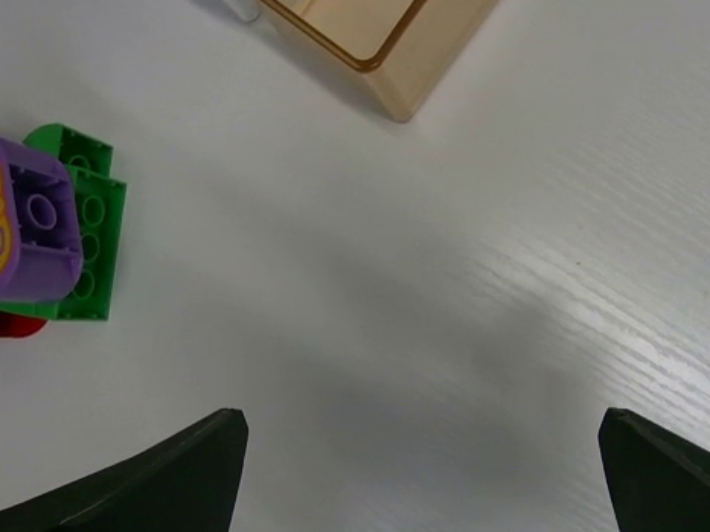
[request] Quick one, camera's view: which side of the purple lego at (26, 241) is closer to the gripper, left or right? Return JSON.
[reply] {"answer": "right"}
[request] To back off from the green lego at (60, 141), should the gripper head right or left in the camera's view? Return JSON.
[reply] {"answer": "right"}
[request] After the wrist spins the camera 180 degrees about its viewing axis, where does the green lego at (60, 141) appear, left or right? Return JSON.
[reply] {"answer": "right"}
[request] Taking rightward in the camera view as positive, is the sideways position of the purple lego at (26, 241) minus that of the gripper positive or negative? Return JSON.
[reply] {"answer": "negative"}
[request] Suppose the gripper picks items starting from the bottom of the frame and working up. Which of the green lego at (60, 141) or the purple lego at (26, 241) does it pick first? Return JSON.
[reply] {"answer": "the purple lego"}
